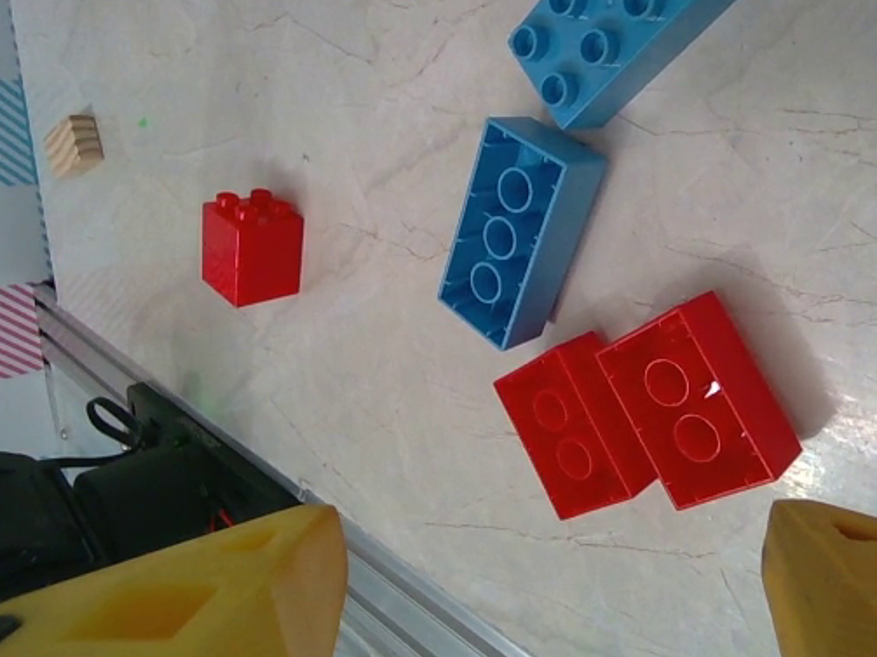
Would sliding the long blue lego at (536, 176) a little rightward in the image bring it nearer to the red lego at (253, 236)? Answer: No.
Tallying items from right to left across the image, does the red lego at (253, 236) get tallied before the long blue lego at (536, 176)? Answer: No.
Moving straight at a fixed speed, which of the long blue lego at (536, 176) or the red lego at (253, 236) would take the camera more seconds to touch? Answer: The red lego.
